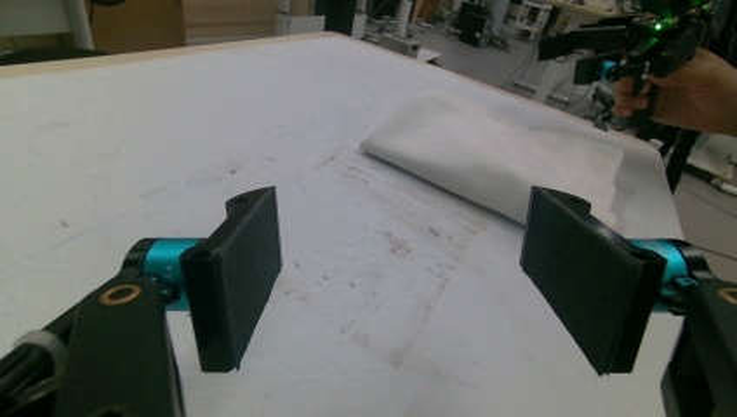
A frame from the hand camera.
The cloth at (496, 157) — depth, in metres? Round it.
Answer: Depth: 0.28 m.
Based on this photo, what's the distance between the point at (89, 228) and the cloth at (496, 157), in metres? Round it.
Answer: I get 0.26 m.
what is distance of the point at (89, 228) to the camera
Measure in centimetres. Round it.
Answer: Close to 19 cm.
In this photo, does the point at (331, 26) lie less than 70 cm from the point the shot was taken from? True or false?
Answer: false
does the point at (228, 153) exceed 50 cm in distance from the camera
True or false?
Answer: false
